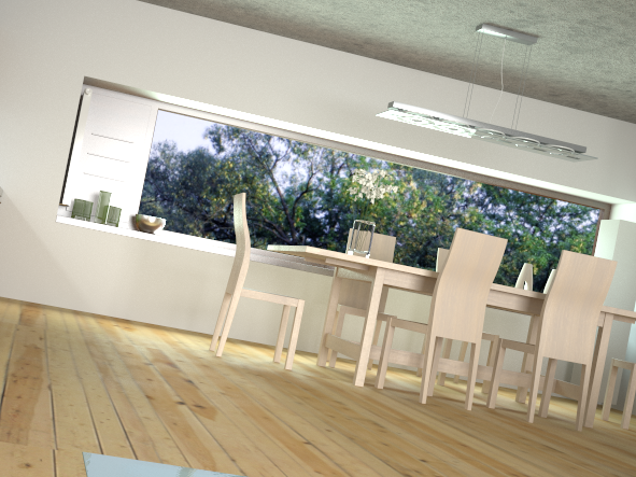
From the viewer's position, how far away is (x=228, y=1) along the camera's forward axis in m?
6.95

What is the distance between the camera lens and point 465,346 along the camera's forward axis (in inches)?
298

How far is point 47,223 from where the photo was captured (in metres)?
7.16

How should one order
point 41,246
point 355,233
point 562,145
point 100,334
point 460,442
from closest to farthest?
point 460,442
point 100,334
point 355,233
point 562,145
point 41,246

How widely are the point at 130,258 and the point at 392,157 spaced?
8.18 feet

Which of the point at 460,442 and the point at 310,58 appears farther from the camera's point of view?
the point at 310,58

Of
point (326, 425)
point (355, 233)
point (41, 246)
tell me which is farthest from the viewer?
point (41, 246)

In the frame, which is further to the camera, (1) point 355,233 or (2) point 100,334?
(1) point 355,233

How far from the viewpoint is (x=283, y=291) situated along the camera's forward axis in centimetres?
770

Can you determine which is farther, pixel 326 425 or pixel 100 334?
pixel 100 334

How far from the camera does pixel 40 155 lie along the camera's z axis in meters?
7.14

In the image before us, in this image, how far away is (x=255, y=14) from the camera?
7174mm

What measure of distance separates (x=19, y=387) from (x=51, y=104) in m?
4.36

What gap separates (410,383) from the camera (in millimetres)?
6657

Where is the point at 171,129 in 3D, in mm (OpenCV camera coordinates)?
(-1214, -902, 7856)

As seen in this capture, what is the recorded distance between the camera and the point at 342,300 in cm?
714

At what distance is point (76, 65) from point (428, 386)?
142 inches

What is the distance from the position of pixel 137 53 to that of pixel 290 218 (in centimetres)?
190

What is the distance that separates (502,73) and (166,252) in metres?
2.98

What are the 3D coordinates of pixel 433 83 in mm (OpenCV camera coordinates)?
(946, -1283, 8055)

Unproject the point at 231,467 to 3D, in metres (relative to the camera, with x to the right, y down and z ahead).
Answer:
(-0.24, 0.63, 2.62)

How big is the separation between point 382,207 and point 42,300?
303 cm

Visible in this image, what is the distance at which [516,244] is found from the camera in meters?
8.75
